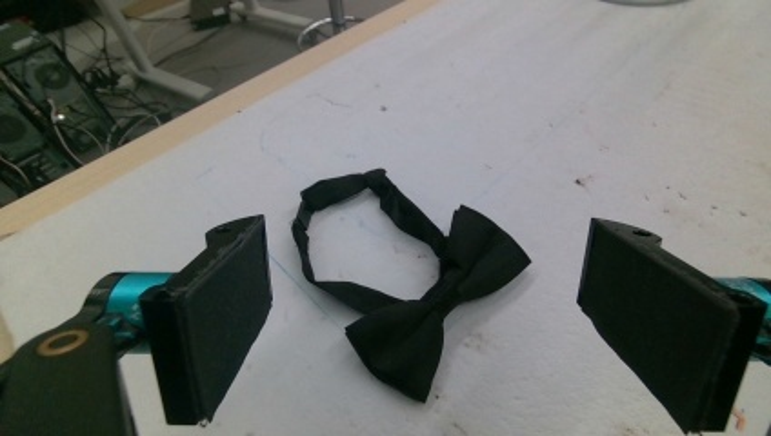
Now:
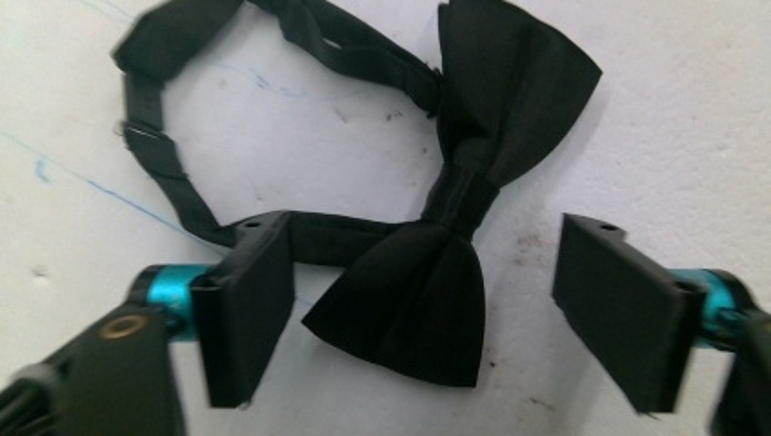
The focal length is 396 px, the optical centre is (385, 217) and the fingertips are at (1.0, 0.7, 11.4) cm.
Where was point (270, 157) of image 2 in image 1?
[352, 258]
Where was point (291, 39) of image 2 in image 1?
[383, 208]
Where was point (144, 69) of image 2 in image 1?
[311, 202]
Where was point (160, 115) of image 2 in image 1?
[308, 224]
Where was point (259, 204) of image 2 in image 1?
[338, 278]
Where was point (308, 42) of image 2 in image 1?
[390, 212]
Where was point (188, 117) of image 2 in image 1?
[320, 229]
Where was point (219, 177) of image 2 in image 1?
[324, 260]
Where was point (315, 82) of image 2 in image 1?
[387, 230]
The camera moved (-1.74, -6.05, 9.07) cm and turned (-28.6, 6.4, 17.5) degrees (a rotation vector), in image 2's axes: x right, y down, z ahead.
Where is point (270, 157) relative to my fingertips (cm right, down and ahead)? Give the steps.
Same point in image 1: (352, 258)
Lens distortion: small
With the camera's turn undone = (352, 258) rotated by (28.6, -6.4, -17.5) degrees = (286, 70)
Parallax in y = 70 - 157 = -87 px
Pixels from centre = 70 - 217 = -147 px
Depth = (focal length * move down - pixels from centre * move ahead) / parallax = (396 * (-6.05) - (-147) * 9.07) / (-87) = (-2395.8 - (-1333.29)) / (-87) = -1062.51 / (-87) = 12.2 cm
Right of the camera = (x - centre x) * depth / focal length = (270 - 385) * 12.2 / 396 = -3.5 cm
Down from the camera = (y - centre y) * depth / focal length = (157 - 217) * 12.2 / 396 = -1.8 cm
Offset = (right, down, depth) - fingertips = (-3.5, -1.8, 12.2) - (1.0, 0.7, 11.4) = (-4.5, -2.5, 0.8) cm
Between the fingers? no
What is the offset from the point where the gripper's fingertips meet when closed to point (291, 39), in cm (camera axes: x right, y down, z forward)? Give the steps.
Same point in image 1: (383, 208)
Lens distortion: small
With the camera's turn undone = (383, 208) rotated by (28.6, -6.4, -17.5) degrees = (298, 1)
Parallax in y = 1 - 39 = -38 px
Pixels from centre = 1 - 217 = -216 px
Depth = (focal length * move down - pixels from centre * move ahead) / parallax = (396 * (-6.05) - (-216) * 9.07) / (-38) = (-2395.8 - (-1959.12)) / (-38) = -436.68 / (-38) = 11.5 cm
Right of the camera = (x - centre x) * depth / focal length = (291 - 385) * 11.5 / 396 = -2.7 cm
Down from the camera = (y - centre y) * depth / focal length = (39 - 217) * 11.5 / 396 = -5.2 cm
Offset = (right, down, depth) - fingertips = (-2.7, -5.2, 11.5) - (1.0, 0.7, 11.4) = (-3.7, -5.9, 0.1) cm
Between the fingers? no
